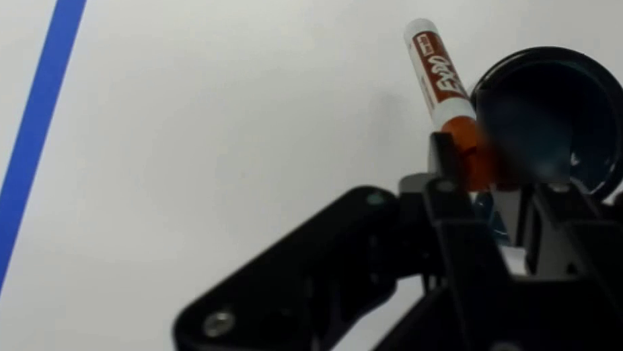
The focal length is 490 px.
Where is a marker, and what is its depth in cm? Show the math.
Position in the image: (435, 69)
Endpoints: (429, 114), (469, 97)
Apparent size = sqrt((469 - 429)^2 + (114 - 97)^2) = 43 px
True size ≈ 1.7 cm
Distance from the camera = focal length * true size / apparent size = 490 * 1.7 / 43 = 19.4 cm
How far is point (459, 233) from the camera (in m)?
0.10
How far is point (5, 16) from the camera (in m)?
0.40
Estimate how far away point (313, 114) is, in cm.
39.5
